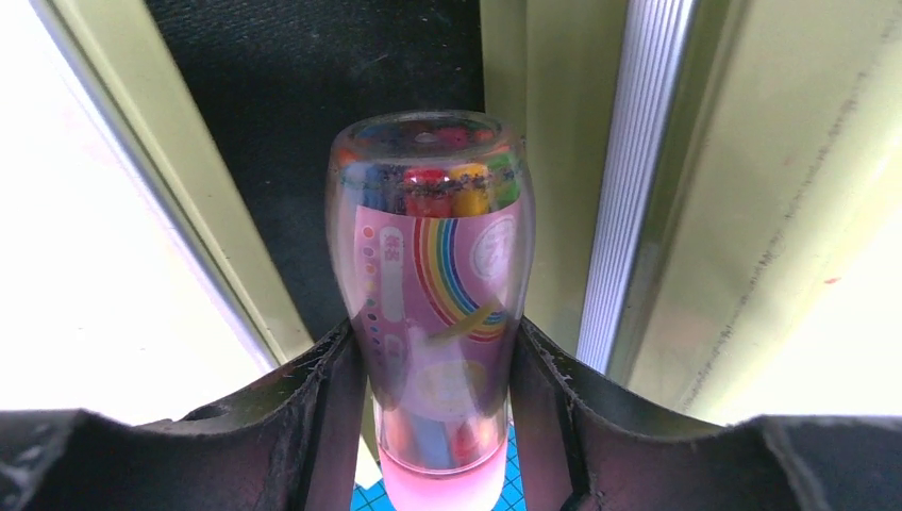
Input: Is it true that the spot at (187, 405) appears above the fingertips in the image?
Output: Nope
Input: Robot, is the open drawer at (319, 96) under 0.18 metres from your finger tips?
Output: Yep
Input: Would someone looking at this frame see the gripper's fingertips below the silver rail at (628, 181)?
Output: Yep
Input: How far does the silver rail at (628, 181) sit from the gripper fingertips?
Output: ~0.072 metres
